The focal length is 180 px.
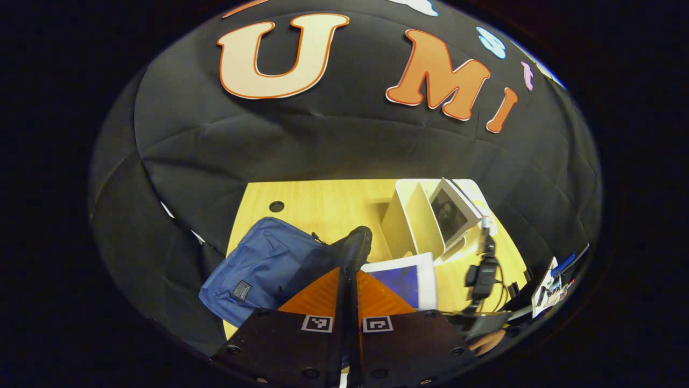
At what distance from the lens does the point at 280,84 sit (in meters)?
0.322

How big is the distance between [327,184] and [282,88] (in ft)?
1.448

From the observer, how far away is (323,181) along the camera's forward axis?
2.262 ft

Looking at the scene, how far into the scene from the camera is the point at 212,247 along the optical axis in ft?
2.229

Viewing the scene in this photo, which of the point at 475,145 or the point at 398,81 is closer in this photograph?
the point at 398,81

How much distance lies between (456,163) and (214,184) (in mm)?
1069

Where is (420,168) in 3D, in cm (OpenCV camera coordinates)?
(34.0, -14.6, 69.3)

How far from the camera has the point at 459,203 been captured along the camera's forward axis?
354 mm

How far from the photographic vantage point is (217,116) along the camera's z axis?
13.59 inches

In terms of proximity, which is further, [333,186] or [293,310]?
[333,186]

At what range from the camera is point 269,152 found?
1.709ft

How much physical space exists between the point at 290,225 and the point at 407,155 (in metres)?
0.509

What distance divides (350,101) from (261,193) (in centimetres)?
48.1

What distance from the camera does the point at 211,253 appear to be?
2.148 feet

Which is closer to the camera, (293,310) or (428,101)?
(293,310)

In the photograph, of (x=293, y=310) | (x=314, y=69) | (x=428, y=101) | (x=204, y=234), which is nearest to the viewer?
(x=293, y=310)

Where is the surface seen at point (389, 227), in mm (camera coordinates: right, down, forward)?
(143, 103, 498)

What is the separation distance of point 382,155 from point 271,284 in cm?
57.1

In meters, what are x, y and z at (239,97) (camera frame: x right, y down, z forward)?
(-0.276, -0.306, 0.324)

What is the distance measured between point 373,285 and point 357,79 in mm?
471

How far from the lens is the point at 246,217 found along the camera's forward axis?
0.526 metres

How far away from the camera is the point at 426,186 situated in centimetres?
48.3

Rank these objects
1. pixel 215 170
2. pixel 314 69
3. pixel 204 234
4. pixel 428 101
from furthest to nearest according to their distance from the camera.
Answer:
pixel 204 234
pixel 215 170
pixel 428 101
pixel 314 69
